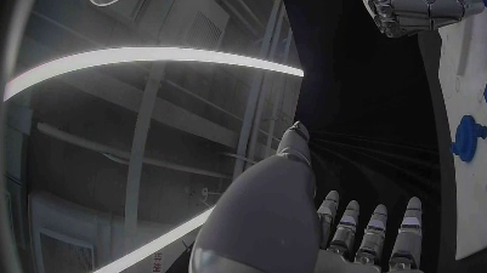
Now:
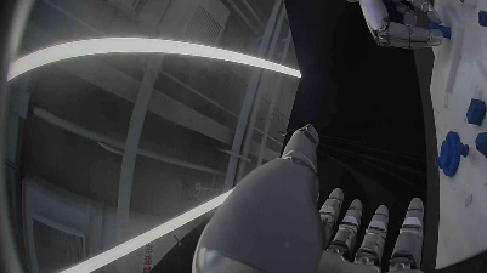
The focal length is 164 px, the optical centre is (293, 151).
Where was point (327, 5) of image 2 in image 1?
[327, 1]
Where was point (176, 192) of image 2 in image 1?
[183, 198]
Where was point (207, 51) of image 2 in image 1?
[208, 56]
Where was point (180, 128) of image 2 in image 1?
[185, 134]
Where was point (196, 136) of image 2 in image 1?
[201, 142]
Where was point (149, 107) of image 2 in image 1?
[154, 115]
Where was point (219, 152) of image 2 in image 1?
[224, 156]
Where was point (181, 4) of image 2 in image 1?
[180, 11]
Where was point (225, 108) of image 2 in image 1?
[229, 112]
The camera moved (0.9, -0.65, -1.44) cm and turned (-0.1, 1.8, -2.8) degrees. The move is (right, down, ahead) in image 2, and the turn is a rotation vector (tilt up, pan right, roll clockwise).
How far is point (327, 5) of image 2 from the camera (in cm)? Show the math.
Same point in image 1: (327, 1)
Lens distortion: too large to triangulate
Depth by eye ≈ 123.1 cm
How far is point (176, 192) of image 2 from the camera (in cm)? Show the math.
Same point in image 1: (183, 198)
Lens distortion: too large to triangulate
Depth by eye ≈ 209.1 cm
